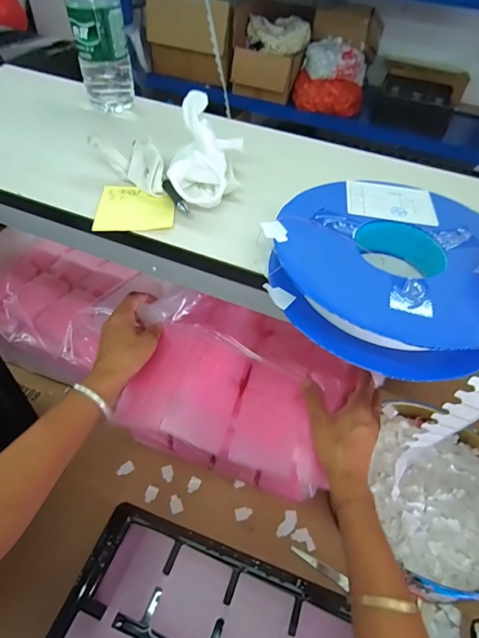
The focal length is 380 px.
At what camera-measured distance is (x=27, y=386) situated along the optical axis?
770 mm

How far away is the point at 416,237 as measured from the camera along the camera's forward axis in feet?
1.111

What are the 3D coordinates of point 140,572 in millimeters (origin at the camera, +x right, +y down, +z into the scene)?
(-122, 312, 473)

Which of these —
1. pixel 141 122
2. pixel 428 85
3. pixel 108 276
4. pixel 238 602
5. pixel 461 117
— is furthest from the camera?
pixel 461 117

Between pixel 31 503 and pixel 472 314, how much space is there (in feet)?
1.328

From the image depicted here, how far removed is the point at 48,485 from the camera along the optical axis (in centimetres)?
37.2

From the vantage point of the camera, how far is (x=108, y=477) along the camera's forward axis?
647 millimetres

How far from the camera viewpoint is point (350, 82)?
1.699 meters

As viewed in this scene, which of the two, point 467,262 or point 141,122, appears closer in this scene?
point 467,262

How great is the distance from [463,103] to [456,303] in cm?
223.3

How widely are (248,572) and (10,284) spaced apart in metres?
0.616

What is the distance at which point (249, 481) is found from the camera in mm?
670

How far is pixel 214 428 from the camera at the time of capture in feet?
1.473

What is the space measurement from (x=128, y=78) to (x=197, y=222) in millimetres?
297

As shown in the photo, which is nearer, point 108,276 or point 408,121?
point 108,276

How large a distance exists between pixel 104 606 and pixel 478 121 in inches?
98.17

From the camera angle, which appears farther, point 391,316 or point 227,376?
point 227,376

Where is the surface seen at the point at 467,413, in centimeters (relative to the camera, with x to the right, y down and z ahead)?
(20.1, 8.4, 34.0)

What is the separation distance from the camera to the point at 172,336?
0.518m

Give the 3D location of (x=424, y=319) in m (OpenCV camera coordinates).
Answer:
(0.127, 0.000, 0.264)

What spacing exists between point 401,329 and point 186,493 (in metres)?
0.529

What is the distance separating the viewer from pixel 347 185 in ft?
1.233

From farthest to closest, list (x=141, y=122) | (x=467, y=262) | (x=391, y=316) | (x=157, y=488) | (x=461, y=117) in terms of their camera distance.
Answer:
(x=461, y=117), (x=157, y=488), (x=141, y=122), (x=467, y=262), (x=391, y=316)
